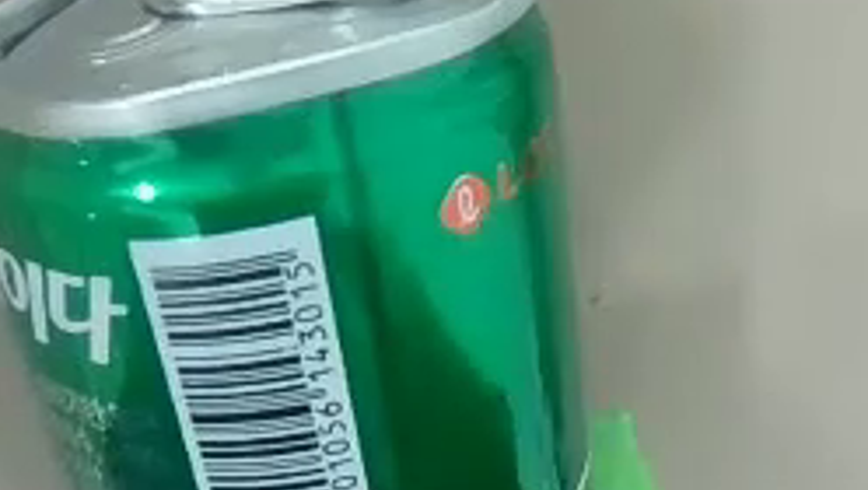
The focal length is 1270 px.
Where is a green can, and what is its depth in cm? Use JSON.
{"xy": [264, 169], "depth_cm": 8.8}
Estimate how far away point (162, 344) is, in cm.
9.3
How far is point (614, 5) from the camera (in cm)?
14.2
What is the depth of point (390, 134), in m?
0.090
